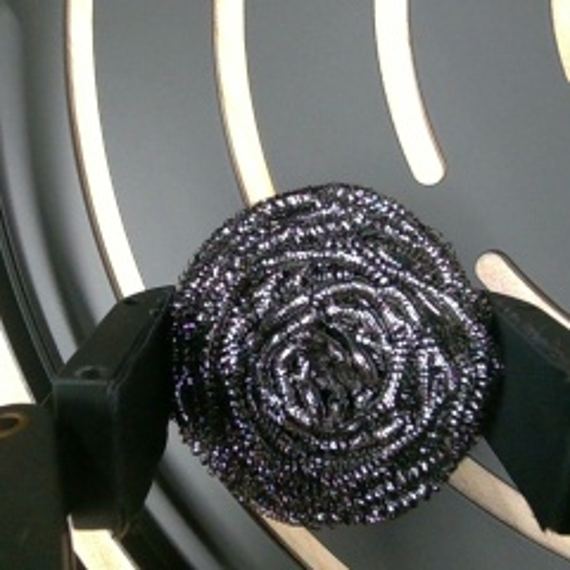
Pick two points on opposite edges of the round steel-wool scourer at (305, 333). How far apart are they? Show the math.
Actual size ≈ 5.1 cm
Endpoints: (210, 238), (448, 477)
Size in pixels = sqrt((448 - 210)^2 + (477 - 238)^2) = 337 px
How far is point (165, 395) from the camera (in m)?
0.081
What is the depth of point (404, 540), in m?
0.127
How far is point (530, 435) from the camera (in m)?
0.072
